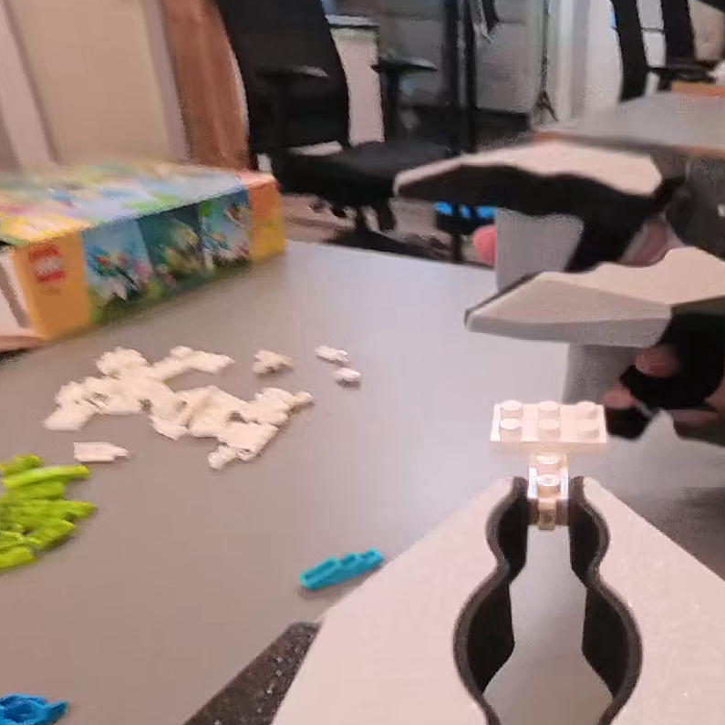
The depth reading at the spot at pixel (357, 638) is 89 millimetres.
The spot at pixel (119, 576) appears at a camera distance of 306 millimetres.
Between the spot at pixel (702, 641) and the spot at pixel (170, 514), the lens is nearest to the spot at pixel (702, 641).
